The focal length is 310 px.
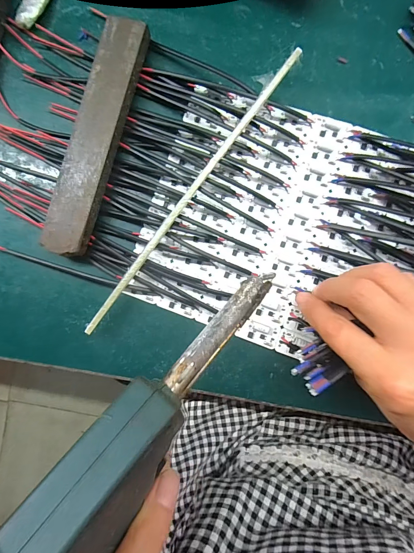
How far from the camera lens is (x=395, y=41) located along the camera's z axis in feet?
0.860

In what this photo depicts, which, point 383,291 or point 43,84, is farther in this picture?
point 43,84

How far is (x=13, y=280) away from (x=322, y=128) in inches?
11.77

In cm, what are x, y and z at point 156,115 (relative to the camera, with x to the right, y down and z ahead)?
(-4.5, -14.2, 27.0)

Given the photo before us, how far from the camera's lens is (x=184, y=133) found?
269mm

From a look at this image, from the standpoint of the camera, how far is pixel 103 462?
12.3 centimetres

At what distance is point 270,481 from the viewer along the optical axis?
0.255 meters

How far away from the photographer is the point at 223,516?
221mm

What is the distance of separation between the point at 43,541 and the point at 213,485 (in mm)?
180

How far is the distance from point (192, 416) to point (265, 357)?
131mm

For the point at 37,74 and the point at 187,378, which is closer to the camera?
the point at 187,378

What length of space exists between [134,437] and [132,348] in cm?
14.1

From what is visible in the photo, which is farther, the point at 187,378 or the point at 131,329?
the point at 131,329

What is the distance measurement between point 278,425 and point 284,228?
0.647 ft

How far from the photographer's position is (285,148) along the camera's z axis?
26.1 cm

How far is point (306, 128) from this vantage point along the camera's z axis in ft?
0.852

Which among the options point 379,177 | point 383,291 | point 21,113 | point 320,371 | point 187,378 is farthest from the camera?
point 21,113

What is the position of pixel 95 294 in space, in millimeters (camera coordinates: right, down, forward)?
(-98, 15, 268)

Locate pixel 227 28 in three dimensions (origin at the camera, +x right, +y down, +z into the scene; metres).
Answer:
(0.018, -0.220, 0.272)

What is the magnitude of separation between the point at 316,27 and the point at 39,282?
1.077ft

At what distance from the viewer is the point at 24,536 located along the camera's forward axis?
0.110m

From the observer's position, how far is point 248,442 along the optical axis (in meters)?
0.315

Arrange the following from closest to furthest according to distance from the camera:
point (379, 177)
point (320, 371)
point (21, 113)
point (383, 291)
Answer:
point (383, 291) < point (320, 371) < point (379, 177) < point (21, 113)
